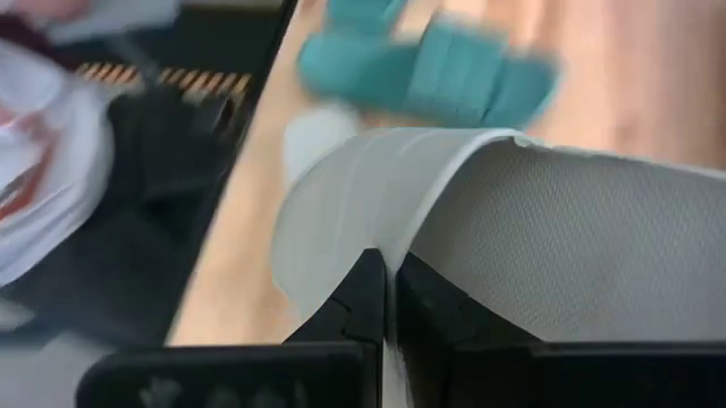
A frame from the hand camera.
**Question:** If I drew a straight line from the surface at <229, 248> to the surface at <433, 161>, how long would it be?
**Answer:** about 29.7 centimetres

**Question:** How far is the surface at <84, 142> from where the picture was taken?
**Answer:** about 60.2 centimetres

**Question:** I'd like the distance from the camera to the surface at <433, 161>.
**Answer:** about 10.9 centimetres

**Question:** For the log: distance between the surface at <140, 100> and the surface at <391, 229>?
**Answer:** about 74.0 centimetres

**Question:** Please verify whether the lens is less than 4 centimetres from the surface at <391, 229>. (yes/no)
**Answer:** no

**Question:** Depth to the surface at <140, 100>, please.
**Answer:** about 68.1 centimetres

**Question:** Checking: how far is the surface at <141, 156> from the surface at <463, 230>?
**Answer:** about 66.0 centimetres

